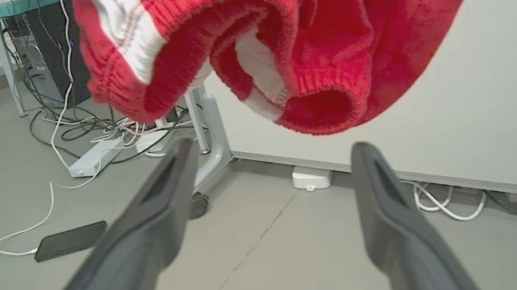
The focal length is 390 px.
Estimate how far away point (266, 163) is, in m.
1.094
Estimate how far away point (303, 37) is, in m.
0.146
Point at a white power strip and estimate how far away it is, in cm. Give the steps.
Pixel: (106, 150)
Edges: (74, 177), (121, 138)
Span in pixels = sqrt((121 - 74)^2 + (177 - 138)^2) = 61 px
Physical span: about 21.4 cm
Distance from the camera = focal length * physical span / span in pixels = 390 * 21.4 / 61 = 136.8 cm
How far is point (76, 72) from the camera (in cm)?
180.3
